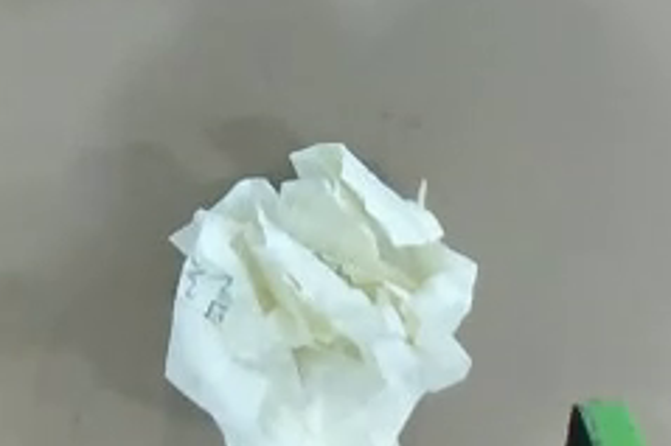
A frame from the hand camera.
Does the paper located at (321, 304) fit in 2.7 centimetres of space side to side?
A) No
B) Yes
A

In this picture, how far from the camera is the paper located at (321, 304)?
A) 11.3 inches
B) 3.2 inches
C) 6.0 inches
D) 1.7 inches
C

